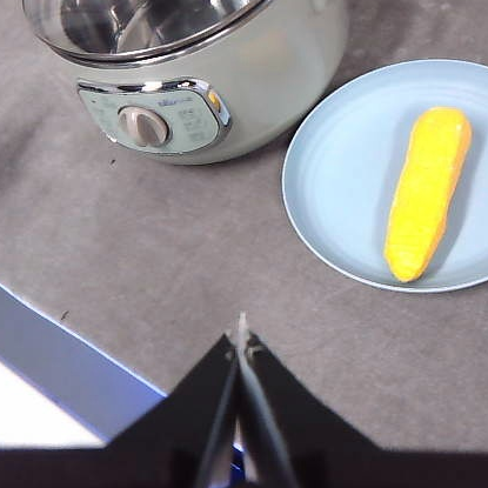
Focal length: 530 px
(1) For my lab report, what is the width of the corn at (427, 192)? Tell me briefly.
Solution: I'd estimate 3.6 cm.
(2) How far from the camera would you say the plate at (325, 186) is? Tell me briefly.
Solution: Roughly 42.2 cm from the viewpoint.
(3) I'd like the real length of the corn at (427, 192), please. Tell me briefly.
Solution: I'd say 13.2 cm.
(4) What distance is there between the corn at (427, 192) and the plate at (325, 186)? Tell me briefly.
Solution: About 8.7 cm, straight-line.
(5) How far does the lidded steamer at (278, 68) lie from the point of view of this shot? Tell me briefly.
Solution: Maybe 38.4 cm.
